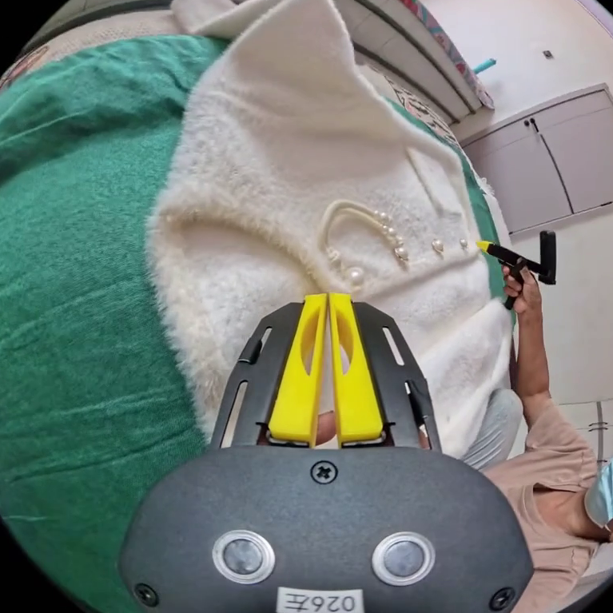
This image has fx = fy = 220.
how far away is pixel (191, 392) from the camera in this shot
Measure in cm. 14.7 centimetres
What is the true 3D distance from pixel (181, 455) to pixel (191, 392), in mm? 52 millimetres
